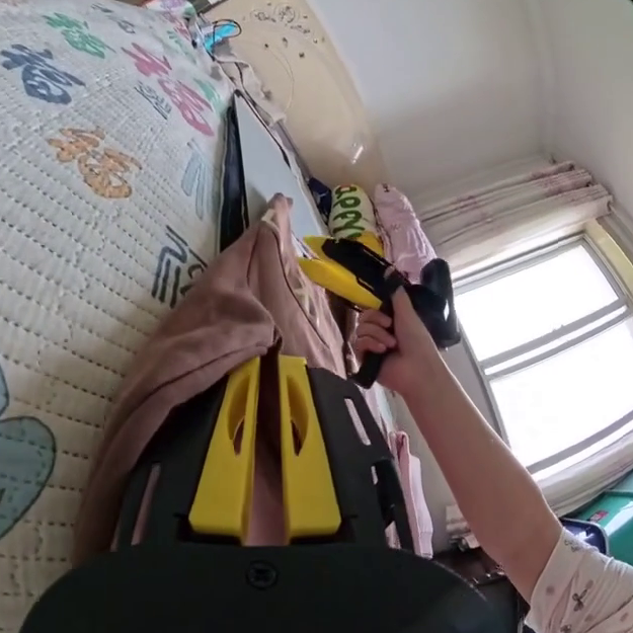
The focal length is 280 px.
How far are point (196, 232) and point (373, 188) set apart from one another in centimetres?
217.5

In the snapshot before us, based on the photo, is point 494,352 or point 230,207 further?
point 494,352

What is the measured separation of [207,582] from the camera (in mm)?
35

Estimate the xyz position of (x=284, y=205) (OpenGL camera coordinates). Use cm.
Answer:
(-4.8, 18.3, -44.9)

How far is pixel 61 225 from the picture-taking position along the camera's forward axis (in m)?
0.112

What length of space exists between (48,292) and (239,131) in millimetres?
663

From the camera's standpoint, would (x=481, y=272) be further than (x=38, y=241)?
Yes

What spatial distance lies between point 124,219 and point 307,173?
2.142m

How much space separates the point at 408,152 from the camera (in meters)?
2.218

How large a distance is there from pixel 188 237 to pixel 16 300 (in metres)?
0.166

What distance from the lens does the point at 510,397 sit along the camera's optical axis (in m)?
1.753

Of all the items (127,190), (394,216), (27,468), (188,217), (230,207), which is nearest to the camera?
(27,468)

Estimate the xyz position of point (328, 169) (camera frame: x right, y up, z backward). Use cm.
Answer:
(12.7, 117.9, -216.5)

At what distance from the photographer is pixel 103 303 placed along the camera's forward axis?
12.8 cm

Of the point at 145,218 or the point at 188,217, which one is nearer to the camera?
the point at 145,218

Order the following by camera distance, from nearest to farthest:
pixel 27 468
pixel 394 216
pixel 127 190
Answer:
pixel 27 468 → pixel 127 190 → pixel 394 216

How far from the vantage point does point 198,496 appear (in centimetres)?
5.8

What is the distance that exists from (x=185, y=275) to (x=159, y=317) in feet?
0.175

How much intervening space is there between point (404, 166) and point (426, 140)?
1.027ft

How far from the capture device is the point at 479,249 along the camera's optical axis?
2.036 metres

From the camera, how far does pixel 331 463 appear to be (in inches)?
2.89

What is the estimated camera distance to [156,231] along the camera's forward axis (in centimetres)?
19.3

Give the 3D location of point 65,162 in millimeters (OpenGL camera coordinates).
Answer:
(-154, 108, -123)
